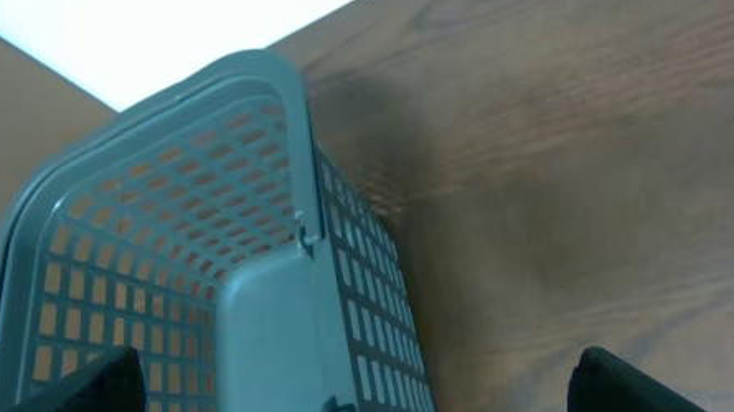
depth to point (447, 335): 53.1 centimetres
depth to point (157, 257): 54.9 centimetres
farther item, point (32, 406) vs point (408, 53): point (408, 53)
Euclidean point (157, 257)–point (447, 335): 30.5 centimetres
farther item, point (513, 20) vs point (660, 89): point (513, 20)
sensor-to-point (353, 58) distance: 71.3 centimetres
